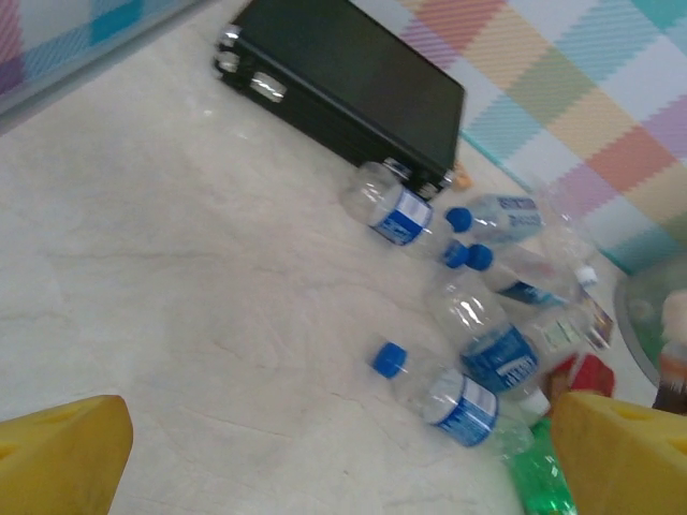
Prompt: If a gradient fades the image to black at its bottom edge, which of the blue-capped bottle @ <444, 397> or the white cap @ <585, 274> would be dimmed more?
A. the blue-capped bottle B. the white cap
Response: A

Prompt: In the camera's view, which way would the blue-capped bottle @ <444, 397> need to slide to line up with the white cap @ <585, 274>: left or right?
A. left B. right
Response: B

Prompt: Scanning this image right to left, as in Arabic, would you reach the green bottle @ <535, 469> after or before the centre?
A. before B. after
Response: A

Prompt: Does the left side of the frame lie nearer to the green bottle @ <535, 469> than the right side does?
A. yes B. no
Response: B

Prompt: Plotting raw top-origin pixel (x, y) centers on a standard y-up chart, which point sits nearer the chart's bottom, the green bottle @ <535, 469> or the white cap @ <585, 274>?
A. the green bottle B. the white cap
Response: B

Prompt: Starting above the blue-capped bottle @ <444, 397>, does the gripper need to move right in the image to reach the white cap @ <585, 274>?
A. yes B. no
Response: A

